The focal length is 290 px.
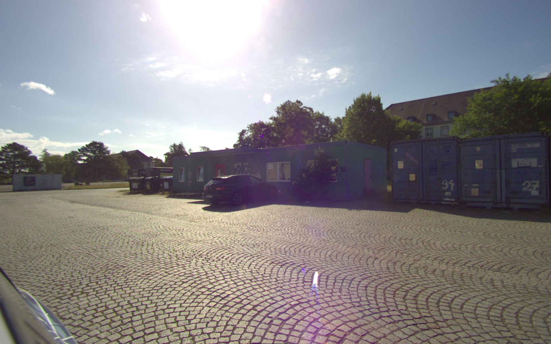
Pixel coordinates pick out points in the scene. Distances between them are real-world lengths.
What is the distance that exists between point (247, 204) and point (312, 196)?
349cm

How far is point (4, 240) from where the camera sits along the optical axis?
23.8 feet

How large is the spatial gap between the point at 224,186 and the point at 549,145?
473 inches

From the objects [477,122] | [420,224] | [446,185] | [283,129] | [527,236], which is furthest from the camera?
[283,129]

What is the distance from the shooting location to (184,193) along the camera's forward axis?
23.0 meters

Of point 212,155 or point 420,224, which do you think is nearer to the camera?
point 420,224

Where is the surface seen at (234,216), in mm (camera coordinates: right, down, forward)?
(-1436, 1717, 11100)

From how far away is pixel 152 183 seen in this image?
25.4m

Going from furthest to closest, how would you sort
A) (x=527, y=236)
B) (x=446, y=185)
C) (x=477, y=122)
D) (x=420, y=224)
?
1. (x=477, y=122)
2. (x=446, y=185)
3. (x=420, y=224)
4. (x=527, y=236)

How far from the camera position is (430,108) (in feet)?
222

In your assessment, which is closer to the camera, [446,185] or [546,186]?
[546,186]

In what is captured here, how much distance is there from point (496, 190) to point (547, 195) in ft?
4.33

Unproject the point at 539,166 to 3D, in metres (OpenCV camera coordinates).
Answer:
(8.82, -0.15, 9.41)

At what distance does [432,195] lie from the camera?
11500mm

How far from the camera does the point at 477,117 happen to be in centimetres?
2606

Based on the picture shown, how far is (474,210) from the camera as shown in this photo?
416 inches

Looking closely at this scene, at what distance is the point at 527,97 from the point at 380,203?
20001 mm

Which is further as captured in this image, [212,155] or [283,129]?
[283,129]

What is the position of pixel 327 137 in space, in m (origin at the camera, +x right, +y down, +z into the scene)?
(14.38, -8.20, 72.67)

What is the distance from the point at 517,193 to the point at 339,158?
703 cm

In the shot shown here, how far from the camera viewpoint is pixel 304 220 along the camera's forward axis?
953 centimetres

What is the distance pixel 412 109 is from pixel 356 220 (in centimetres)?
7157

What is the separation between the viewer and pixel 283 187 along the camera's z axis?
55.2 feet
